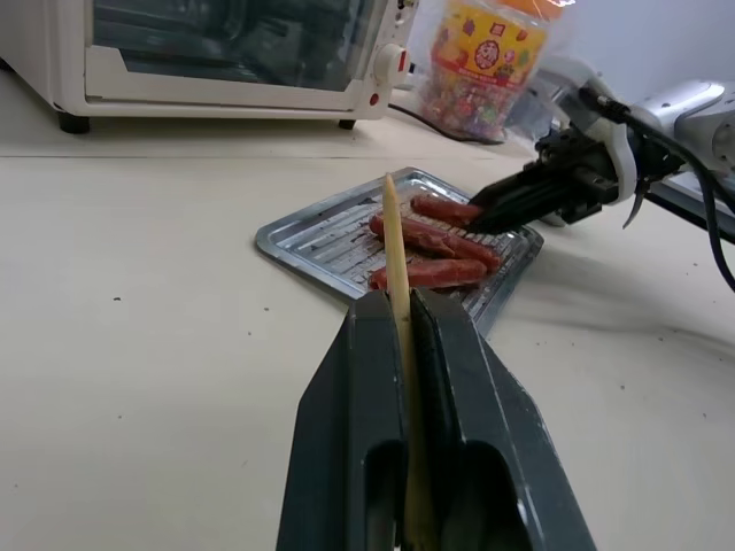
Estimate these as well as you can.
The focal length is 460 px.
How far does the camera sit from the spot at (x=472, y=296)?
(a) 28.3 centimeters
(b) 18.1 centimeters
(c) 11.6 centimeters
a
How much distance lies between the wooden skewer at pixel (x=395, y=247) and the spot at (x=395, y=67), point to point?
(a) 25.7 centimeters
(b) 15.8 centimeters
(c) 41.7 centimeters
c
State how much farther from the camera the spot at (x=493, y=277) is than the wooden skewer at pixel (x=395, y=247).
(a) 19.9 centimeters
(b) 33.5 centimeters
a
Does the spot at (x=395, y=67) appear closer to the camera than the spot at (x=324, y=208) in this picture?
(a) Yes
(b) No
b
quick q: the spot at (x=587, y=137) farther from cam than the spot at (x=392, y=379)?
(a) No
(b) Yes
b
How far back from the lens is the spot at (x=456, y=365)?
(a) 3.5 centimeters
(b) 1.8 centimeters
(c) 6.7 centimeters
c
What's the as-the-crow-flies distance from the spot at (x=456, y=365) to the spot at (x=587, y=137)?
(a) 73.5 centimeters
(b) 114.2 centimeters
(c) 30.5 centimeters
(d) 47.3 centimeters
c
